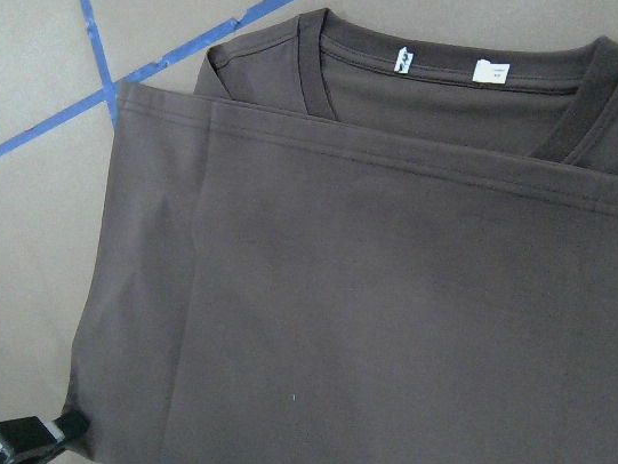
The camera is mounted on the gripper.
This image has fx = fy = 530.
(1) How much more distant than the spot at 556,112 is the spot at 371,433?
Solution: 5.0 cm
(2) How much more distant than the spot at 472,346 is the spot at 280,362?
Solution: 5.5 cm
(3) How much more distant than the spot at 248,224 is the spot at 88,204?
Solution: 6.6 cm
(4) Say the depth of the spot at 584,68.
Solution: 28.9 cm
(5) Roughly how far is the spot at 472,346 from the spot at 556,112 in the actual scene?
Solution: 14.6 cm
